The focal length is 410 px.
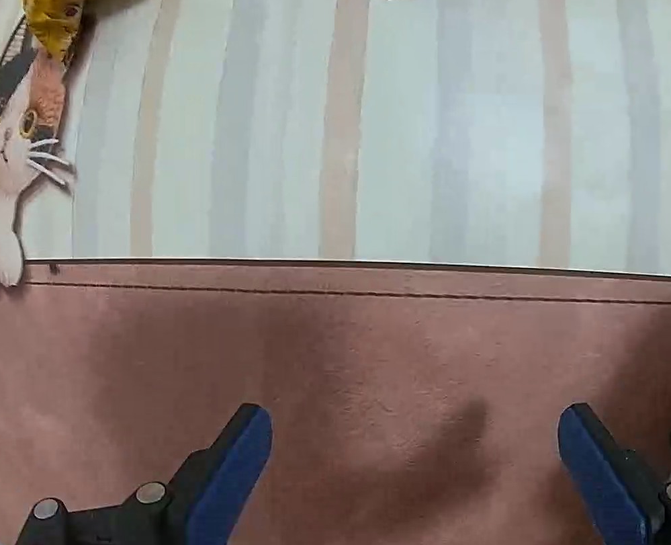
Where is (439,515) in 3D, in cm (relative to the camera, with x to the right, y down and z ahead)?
(4.3, 11.0, 15.9)

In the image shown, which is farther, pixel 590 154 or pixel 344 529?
pixel 344 529

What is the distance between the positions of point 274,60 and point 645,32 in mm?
156

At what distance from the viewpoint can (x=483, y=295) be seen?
0.142m

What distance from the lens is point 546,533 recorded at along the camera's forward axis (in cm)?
15.4

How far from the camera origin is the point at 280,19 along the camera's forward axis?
139 mm

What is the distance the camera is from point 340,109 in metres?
0.139

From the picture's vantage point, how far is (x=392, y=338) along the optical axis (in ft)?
0.491

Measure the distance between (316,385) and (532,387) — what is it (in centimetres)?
8.5

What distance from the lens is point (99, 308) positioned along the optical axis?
16.6cm

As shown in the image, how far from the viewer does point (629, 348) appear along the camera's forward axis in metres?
0.136

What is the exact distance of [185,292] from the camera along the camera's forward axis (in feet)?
0.519

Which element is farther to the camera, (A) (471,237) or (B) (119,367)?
(B) (119,367)

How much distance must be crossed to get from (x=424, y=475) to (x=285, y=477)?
0.198 feet

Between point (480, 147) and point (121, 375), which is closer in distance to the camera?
point (480, 147)

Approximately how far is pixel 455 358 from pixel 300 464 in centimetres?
8.0

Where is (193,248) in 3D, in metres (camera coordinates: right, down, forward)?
(-0.055, -0.010, 0.154)

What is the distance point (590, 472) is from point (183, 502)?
9.2 cm

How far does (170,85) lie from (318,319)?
11.3 centimetres

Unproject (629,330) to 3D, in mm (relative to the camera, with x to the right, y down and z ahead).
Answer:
(118, 23, 135)

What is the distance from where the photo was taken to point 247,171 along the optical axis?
0.147 meters
